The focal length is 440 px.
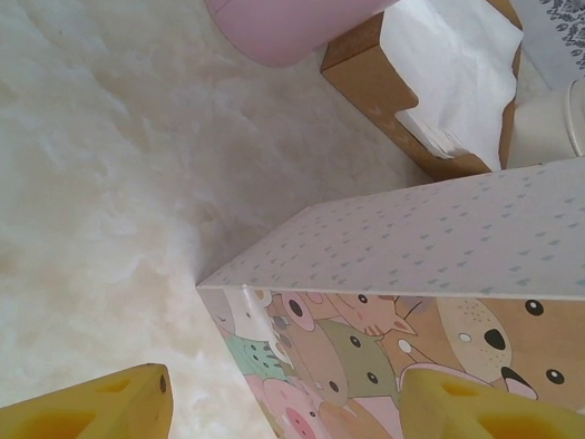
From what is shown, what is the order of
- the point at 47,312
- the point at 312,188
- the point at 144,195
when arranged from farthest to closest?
1. the point at 312,188
2. the point at 144,195
3. the point at 47,312

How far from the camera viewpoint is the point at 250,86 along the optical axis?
308mm

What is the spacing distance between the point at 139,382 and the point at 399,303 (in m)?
0.10

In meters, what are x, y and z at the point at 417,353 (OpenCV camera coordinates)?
(0.044, 0.047, 0.154)

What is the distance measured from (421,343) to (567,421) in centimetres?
8.3

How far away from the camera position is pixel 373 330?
16.6 centimetres

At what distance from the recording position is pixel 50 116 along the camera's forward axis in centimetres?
22.1

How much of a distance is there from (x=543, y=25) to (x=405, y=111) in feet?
1.44

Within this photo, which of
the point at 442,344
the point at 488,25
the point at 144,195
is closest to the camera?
the point at 442,344

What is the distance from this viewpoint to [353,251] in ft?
0.64

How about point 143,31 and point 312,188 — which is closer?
point 143,31

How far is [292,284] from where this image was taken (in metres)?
0.19

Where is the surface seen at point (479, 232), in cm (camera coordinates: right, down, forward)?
(6.8, 0.5, 15.9)

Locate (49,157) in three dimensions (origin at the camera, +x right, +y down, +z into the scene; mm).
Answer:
(-123, -31, 218)

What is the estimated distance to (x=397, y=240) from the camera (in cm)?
18.6

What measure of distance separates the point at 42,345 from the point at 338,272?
14.7 centimetres

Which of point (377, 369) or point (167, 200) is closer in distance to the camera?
point (377, 369)

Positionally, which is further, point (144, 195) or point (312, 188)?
point (312, 188)

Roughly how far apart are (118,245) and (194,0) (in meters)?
0.17

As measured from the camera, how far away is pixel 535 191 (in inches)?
6.74

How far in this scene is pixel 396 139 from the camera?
0.41 meters

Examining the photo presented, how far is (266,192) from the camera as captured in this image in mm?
308

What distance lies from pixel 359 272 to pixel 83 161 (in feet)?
0.51
